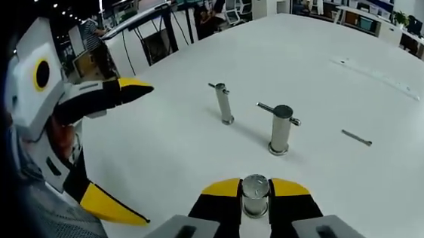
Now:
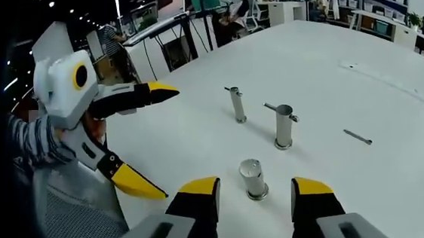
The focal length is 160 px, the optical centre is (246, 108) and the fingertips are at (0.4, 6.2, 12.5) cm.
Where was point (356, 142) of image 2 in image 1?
[355, 144]
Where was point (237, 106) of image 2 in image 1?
[223, 105]
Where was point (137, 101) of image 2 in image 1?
[107, 101]
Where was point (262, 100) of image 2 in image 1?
[253, 100]
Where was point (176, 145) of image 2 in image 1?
[154, 153]
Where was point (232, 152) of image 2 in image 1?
[220, 159]
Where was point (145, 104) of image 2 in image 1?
[116, 104]
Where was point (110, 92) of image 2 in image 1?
[77, 91]
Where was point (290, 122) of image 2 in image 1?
[289, 125]
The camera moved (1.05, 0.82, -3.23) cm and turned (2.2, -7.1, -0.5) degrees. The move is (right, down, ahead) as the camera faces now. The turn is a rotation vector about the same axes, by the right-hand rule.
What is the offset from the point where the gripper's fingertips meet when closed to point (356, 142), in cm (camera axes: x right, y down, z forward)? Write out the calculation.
In image 1: (355, 144)
Lens distortion: large, but it has little effect on this depth
With the camera's turn undone = (355, 144) rotated by (-2.2, 7.1, 0.5) degrees = (388, 156)
Parallax in x = 388 - 356 = 32 px
Pixels from centre = 388 - 246 = 142 px
Depth = (focal length * move right - pixels from centre * move ahead) / parallax = (160 * 1.05 - 142 * (-3.23)) / 32 = (168 - (-458.66)) / 32 = 626.66 / 32 = 19.6 cm
Right of the camera: about 16.7 cm
Down from the camera: about 5.2 cm
From the fingertips = (right, down, depth) - fingertips = (16.7, 5.2, 19.6) - (0.4, 6.2, 12.5) = (16.3, -1.0, 7.1) cm
Would the fingertips close on that exact spot? no
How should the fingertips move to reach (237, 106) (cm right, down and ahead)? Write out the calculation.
In image 1: (223, 105)
Lens distortion: small
With the camera's turn undone = (223, 105) rotated by (-2.2, 7.1, 0.5) degrees = (243, 111)
Parallax in x = 243 - 237 = 6 px, too small to triangulate
Estimated depth: about 24.5 cm
Right of the camera = (x - centre x) * depth / focal length = (237 - 246) * 24.5 / 160 = -1.4 cm
Down from the camera = (y - centre y) * depth / focal length = (106 - 108) * 24.5 / 160 = -0.3 cm
From the fingertips = (right, down, depth) - fingertips = (-1.4, -0.3, 24.5) - (0.4, 6.2, 12.5) = (-1.8, -6.5, 12.0) cm
Would the fingertips close on that exact spot? no
